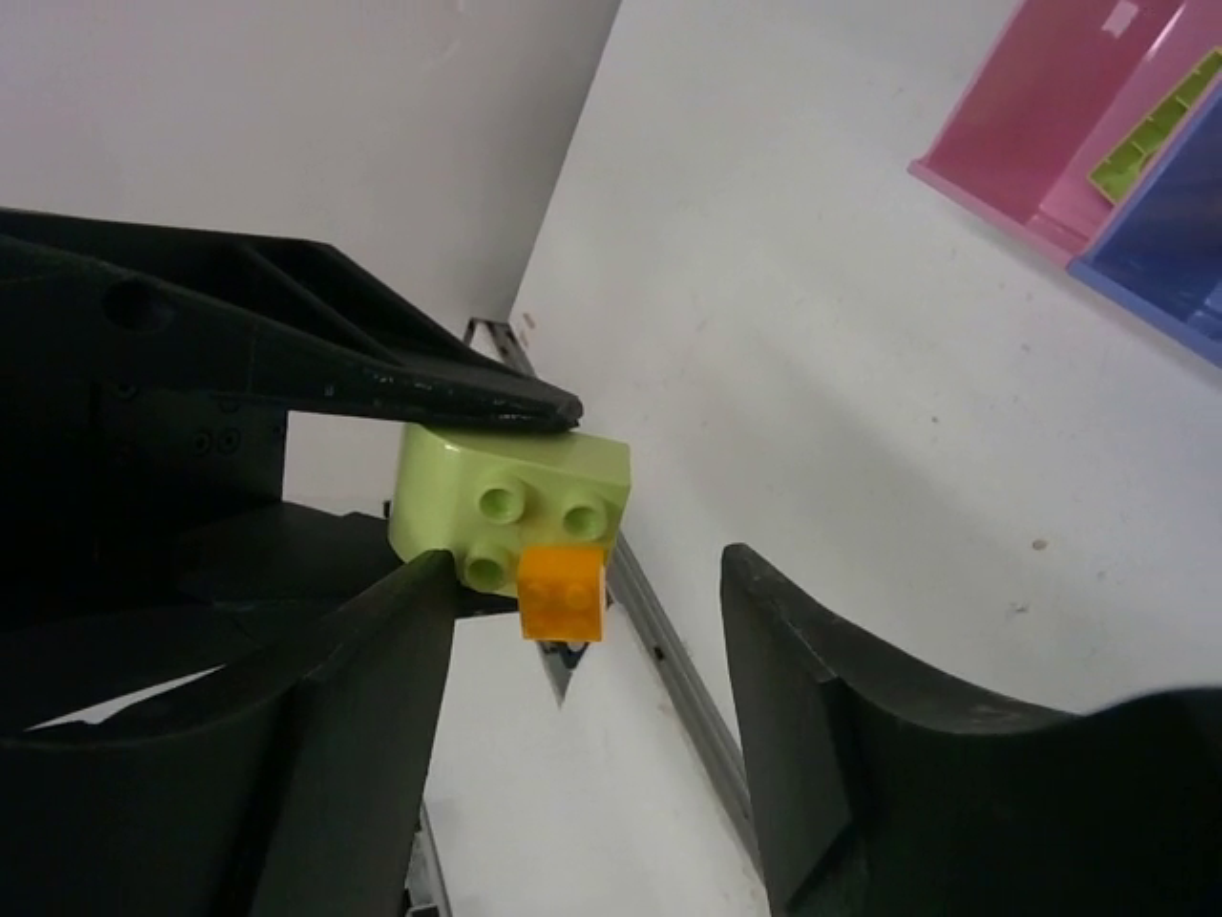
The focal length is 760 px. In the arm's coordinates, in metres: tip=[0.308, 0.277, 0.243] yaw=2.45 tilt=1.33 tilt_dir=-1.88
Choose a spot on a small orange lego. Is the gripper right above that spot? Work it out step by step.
Small orange lego: at (562, 583)
Spot straight below the gripper: (588, 561)
Offset right in the picture ≈ 0.002 m
Offset up in the picture ≈ -0.005 m
Picture right, in the arm's axes = (cos(yaw), sin(yaw)) = (cos(2.45), sin(2.45)) = (-0.770, 0.638)
Picture up, in the arm's axes = (-sin(yaw), cos(yaw)) = (-0.638, -0.770)
Move = offset right × picture right + offset up × picture up = 0.002 × (-0.770, 0.638) + (-0.005) × (-0.638, -0.770) = (0.002, 0.005) m
Goal = tip + move = (0.308, 0.277) + (0.002, 0.005) = (0.310, 0.282) m
Distance to move = √(0.002² + 0.005²) = 0.005 m
Lined up (within 0.02 m)? 0.005 < 0.02, so yes
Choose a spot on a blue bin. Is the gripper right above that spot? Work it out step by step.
Blue bin: at (1156, 258)
Spot straight below the gripper: (588, 561)
Offset right in the picture ≈ 0.046 m
Offset up in the picture ≈ 0.095 m
Picture right, in the arm's axes = (cos(yaw), sin(yaw)) = (cos(2.45), sin(2.45)) = (-0.770, 0.638)
Picture up, in the arm's axes = (-sin(yaw), cos(yaw)) = (-0.638, -0.770)
Move = offset right × picture right + offset up × picture up = 0.046 × (-0.770, 0.638) + 0.095 × (-0.638, -0.770) = (-0.096, -0.044) m
Goal = tip + move = (0.308, 0.277) + (-0.096, -0.044) = (0.212, 0.233) m
Distance to move = √((-0.096)² + (-0.044)²) = 0.106 m
Lined up (within 0.02 m)? 0.106 ≥ 0.02, so no
